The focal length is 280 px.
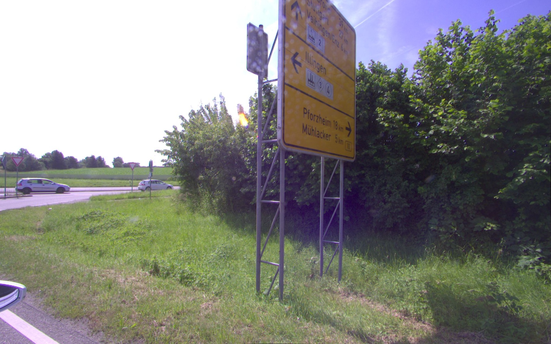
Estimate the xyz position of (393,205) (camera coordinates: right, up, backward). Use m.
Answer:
(2.89, -0.66, -6.91)

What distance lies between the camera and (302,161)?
7850 millimetres

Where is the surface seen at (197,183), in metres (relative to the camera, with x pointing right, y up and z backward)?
(-4.00, -0.30, -14.40)

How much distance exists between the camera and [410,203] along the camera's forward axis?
7.83 m

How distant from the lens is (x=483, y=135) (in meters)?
5.32

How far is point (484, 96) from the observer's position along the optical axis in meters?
6.39

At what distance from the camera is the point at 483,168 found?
6.25 meters

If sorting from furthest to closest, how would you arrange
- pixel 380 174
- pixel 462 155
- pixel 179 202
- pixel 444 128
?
pixel 179 202, pixel 380 174, pixel 462 155, pixel 444 128

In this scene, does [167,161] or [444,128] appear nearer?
[444,128]

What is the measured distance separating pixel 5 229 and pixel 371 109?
11.4 meters

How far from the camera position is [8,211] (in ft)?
42.2

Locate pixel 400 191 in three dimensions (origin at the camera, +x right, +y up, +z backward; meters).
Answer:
(3.12, -0.33, -7.06)

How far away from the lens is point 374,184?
7528 mm

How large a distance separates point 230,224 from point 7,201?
61.1ft

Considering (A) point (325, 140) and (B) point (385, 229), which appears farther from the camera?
(B) point (385, 229)

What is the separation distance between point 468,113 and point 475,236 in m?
2.74

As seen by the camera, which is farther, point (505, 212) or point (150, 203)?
point (150, 203)

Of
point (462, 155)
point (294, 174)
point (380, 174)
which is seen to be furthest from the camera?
point (294, 174)

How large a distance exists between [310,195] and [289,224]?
1.61 metres

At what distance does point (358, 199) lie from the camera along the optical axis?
28.1 ft

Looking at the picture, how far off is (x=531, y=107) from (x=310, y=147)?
4.88 metres

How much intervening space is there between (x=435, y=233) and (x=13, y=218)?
50.1 ft

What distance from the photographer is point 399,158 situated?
300 inches
